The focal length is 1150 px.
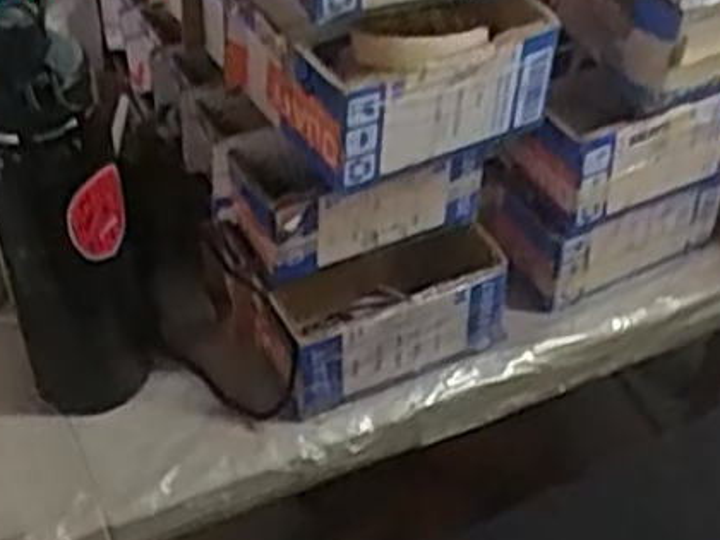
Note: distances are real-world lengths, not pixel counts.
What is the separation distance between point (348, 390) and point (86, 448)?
17.5 cm

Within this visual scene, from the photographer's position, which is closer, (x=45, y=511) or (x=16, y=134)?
(x=16, y=134)

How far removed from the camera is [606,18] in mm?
807

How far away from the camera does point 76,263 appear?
0.70m

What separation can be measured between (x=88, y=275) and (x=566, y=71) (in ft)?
1.19

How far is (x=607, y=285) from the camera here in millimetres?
864

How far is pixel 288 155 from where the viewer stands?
734mm

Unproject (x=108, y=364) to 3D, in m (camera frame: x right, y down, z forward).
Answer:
(-0.166, 0.062, 0.759)

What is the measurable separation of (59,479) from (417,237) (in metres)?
0.28

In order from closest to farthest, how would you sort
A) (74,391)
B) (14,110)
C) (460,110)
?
1. (14,110)
2. (460,110)
3. (74,391)

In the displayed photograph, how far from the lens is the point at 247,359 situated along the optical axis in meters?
0.82

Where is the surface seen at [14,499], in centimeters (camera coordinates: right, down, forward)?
(-21.1, 14.1, 70.2)

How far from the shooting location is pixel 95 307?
730mm

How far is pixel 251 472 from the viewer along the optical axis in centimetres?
75.2

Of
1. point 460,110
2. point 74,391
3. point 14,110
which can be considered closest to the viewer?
point 14,110

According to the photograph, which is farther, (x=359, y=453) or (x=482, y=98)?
(x=359, y=453)

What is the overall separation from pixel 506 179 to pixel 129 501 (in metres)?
0.35

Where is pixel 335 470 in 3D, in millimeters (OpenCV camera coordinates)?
(-17, 136, 780)

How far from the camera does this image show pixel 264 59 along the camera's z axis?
0.71 m

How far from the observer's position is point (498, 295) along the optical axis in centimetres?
79.1

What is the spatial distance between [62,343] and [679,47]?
43.4 centimetres

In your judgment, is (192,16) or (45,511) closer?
(45,511)
